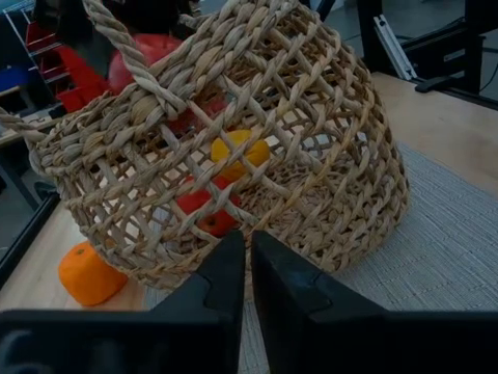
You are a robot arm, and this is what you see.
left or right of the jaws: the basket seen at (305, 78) right
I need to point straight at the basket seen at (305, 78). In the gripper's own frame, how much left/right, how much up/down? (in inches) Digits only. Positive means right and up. [1.3, 2.0]
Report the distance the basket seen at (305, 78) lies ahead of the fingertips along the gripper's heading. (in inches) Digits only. 3.5
